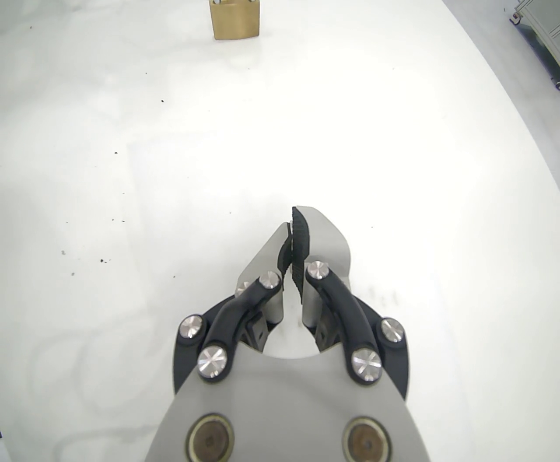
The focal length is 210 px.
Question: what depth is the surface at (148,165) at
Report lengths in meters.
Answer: 0.158 m

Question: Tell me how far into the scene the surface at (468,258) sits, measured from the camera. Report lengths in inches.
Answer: 6.9 in

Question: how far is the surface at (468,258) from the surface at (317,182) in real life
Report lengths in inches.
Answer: 5.9 in

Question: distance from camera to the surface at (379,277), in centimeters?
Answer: 16.0 cm

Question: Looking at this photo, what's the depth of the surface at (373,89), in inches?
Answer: 8.2 in

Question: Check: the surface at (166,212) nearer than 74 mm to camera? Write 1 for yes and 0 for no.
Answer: 0

